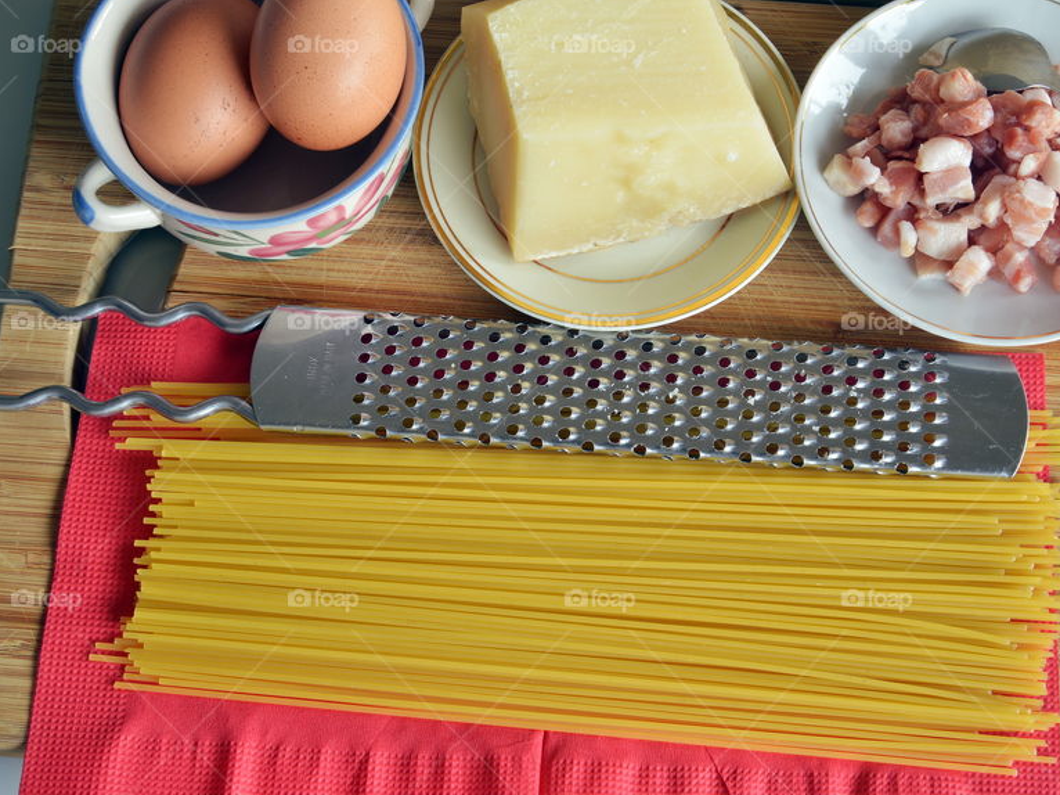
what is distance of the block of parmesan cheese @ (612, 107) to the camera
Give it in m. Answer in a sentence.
It's 0.370 metres away.
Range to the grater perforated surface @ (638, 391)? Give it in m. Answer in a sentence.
The grater perforated surface @ (638, 391) sits about 0.387 metres away.
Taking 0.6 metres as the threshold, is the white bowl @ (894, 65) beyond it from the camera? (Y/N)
N
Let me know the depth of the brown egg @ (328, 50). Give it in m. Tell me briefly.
0.345 metres from the camera.
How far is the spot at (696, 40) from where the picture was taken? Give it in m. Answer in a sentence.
I'd estimate 0.377 metres.
